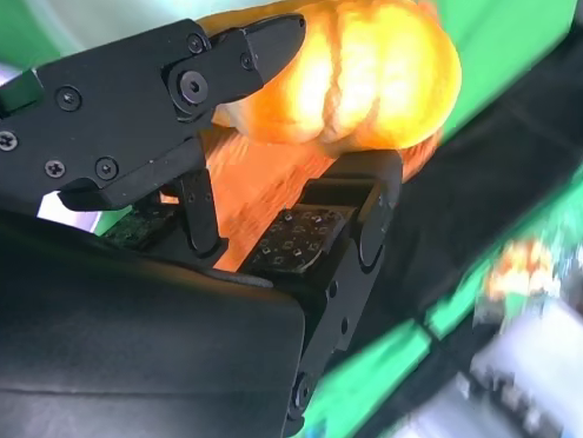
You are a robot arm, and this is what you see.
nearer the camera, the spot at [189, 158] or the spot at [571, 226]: the spot at [189, 158]
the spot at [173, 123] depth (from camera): 10.8 centimeters
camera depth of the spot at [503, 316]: 99.4 centimeters
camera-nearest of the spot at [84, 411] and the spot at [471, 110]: the spot at [84, 411]
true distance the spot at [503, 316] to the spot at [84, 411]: 106.7 centimeters
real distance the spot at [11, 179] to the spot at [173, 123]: 3.6 centimeters
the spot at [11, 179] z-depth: 8.5 centimeters
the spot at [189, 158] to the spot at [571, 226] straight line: 100.3 centimeters
